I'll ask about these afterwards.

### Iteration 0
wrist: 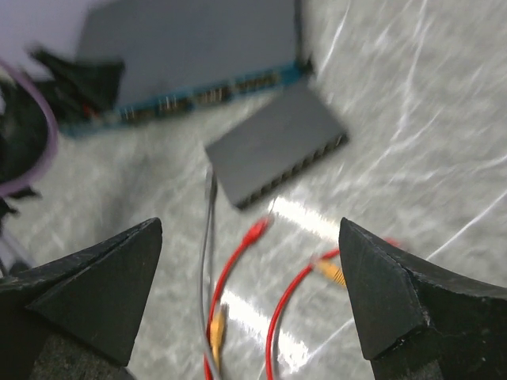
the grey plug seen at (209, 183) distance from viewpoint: 41.3 cm

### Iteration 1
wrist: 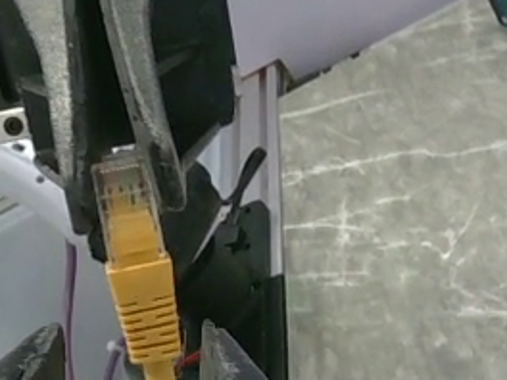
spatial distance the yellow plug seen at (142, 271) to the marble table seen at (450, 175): 42.5 cm
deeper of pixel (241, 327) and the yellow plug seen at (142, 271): pixel (241, 327)
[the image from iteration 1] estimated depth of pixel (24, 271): 80.1 cm
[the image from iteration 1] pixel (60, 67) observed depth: 16.0 cm

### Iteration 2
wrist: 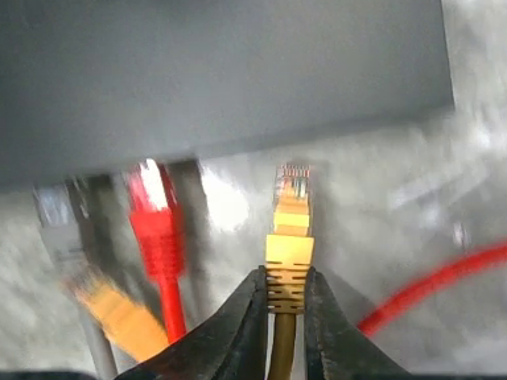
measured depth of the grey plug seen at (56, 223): 16.3 cm

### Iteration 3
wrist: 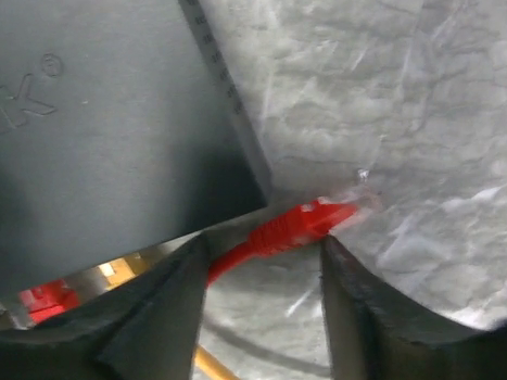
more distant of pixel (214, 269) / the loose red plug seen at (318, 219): pixel (214, 269)
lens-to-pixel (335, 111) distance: 13.0 cm
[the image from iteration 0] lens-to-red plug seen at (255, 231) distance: 36.0 cm
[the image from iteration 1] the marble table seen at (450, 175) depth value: 55.0 cm
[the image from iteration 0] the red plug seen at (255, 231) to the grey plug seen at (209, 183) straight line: 9.8 cm
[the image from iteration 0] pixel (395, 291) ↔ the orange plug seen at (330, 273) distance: 22.6 cm
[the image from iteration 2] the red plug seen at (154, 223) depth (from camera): 15.2 cm
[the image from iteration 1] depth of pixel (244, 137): 72.0 cm
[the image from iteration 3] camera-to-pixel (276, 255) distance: 15.2 cm
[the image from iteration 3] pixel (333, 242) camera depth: 13.3 cm
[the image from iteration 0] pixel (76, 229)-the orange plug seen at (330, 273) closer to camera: the orange plug seen at (330, 273)
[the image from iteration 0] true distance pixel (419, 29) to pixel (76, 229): 56.7 cm
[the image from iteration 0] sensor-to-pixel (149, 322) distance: 38.4 cm
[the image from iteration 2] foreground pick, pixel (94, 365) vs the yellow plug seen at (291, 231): the yellow plug seen at (291, 231)
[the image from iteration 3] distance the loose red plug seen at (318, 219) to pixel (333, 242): 0.9 cm
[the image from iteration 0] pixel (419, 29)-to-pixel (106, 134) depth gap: 16.9 cm
